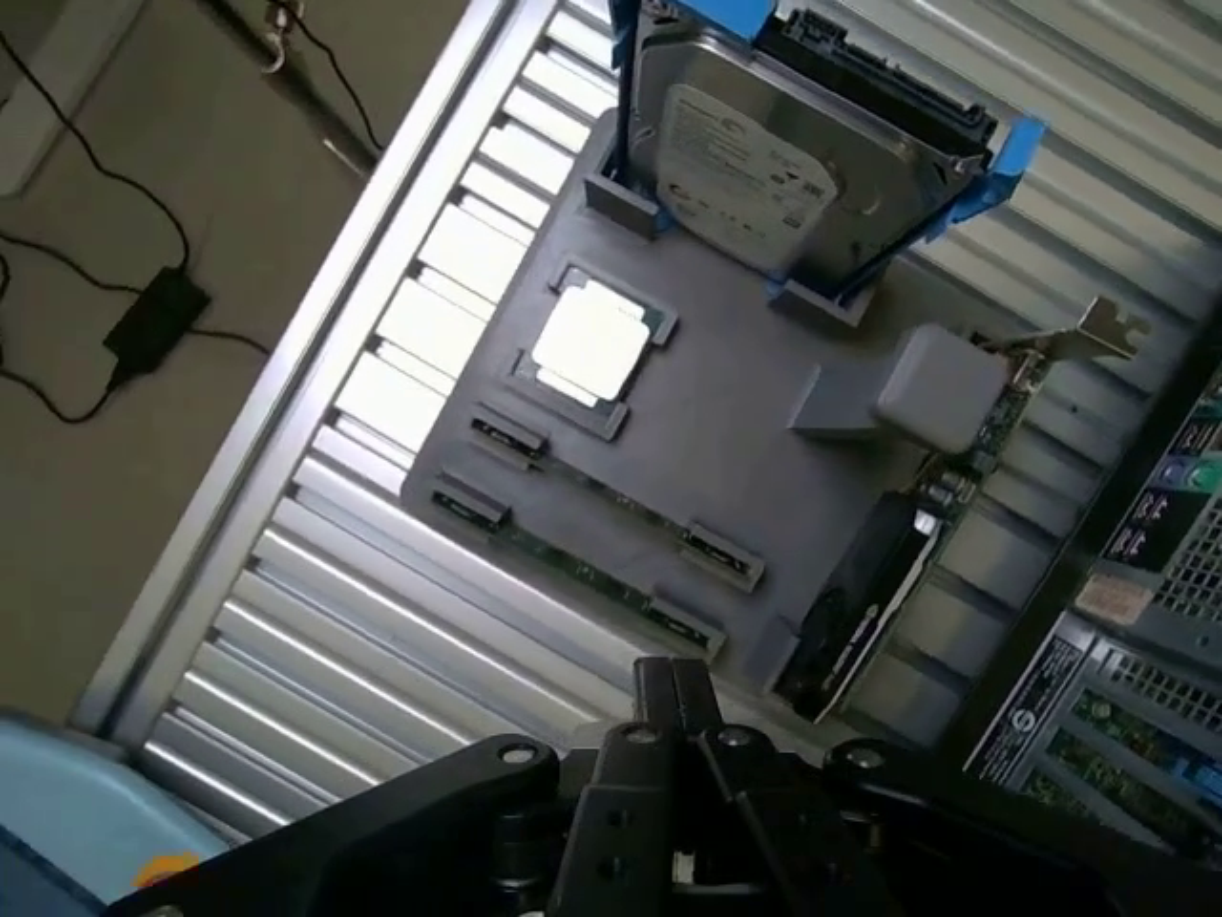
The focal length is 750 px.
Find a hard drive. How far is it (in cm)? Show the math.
Pixel: (795, 151)
Endpoints: (637, 56), (930, 224)
Size in the image = √((930 − 637)² + (224 − 56)²) = 338 px
Physical size ≈ 9.9 cm
Distance from the camera = focal length × physical size ÷ size in the image = 750 × 9.9 ÷ 338 = 22.0 cm
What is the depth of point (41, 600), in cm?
126.5
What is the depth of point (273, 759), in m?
0.361
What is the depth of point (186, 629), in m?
0.359
